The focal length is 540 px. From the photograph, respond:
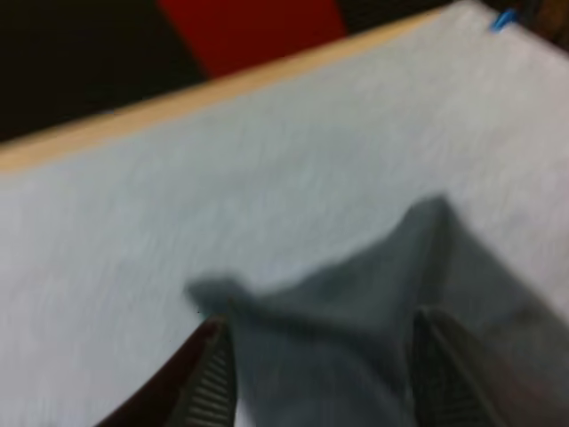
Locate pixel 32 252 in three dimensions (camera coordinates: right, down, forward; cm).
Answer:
(-22.0, 2.4, 45.6)

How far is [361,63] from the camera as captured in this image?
2.177 ft

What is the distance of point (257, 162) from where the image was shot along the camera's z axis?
541mm

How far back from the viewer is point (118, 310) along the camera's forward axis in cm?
42.4

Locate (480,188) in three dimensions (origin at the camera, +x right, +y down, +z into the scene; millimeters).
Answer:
(180, -34, 533)

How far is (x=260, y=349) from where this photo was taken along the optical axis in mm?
408

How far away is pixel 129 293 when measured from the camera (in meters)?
0.435

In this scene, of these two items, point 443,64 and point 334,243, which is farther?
point 443,64

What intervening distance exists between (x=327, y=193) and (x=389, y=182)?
64 mm

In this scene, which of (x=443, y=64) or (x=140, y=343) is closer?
(x=140, y=343)

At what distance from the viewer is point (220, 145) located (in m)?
0.554

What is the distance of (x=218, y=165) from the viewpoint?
1.752 feet

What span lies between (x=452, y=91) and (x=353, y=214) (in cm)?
23.8

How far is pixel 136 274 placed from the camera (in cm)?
44.7

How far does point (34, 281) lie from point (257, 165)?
0.224m

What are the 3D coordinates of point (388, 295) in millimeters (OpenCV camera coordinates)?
(76, 60, 444)

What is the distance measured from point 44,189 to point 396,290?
33.1cm

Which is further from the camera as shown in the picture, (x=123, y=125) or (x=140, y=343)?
(x=123, y=125)

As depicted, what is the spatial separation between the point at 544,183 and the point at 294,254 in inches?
10.51

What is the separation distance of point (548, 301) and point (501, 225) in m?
0.083

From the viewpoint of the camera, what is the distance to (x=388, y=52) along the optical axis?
2.243ft
